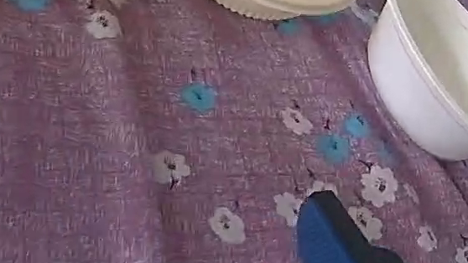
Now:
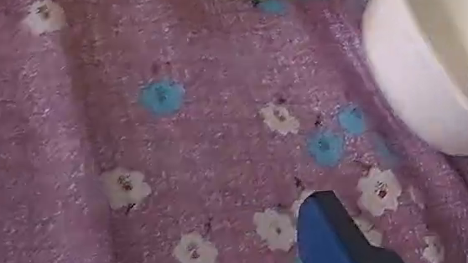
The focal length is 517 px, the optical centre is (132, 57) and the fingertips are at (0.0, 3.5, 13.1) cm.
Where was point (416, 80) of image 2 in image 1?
[413, 95]
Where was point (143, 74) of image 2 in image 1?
[183, 78]
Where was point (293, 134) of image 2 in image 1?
[307, 134]
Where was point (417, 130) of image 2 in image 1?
[413, 137]
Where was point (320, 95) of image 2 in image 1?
[329, 103]
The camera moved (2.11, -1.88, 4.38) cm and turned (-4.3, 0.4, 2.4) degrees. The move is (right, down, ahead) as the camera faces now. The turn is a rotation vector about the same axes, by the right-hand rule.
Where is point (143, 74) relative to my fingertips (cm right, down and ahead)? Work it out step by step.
Same point in image 1: (183, 78)
Lens distortion: small
Without the rotation = (183, 78) rotated by (4.3, -0.4, -2.4) degrees = (179, 37)
Parallax in y = 37 - 74 = -37 px
Pixels from centre = 37 - 57 = -20 px
Depth = (focal length * move down - pixels from centre * move ahead) / parallax = (517 * (-1.88) - (-20) * 4.38) / (-37) = (-971.96 - (-87.6)) / (-37) = -884.36 / (-37) = 23.9 cm
Right of the camera = (x - centre x) * depth / focal length = (143 - 132) * 23.9 / 517 = 0.5 cm
Down from the camera = (y - centre y) * depth / focal length = (74 - 57) * 23.9 / 517 = 0.8 cm
From the fingertips = (right, down, depth) - fingertips = (0.5, 0.8, 23.9) - (0.0, 3.5, 13.1) = (0.5, -2.7, 10.8) cm
Would closing now pinch that exact spot? no
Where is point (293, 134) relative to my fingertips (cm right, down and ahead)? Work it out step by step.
Same point in image 1: (307, 134)
Lens distortion: small
Without the rotation = (307, 134) rotated by (4.3, -0.4, -2.4) degrees = (304, 87)
Parallax in y = 87 - 134 = -47 px
Pixels from centre = 87 - 57 = 30 px
Depth = (focal length * move down - pixels from centre * move ahead) / parallax = (517 * (-1.88) - 30 * 4.38) / (-47) = (-971.96 - 131.4) / (-47) = -1103.36 / (-47) = 23.5 cm
Right of the camera ≈ 7.6 cm
Down from the camera ≈ 3.6 cm
From the fingertips = (right, down, depth) - fingertips = (7.6, 3.6, 23.5) - (0.0, 3.5, 13.1) = (7.6, 0.1, 10.4) cm
Would closing now pinch that exact spot? no
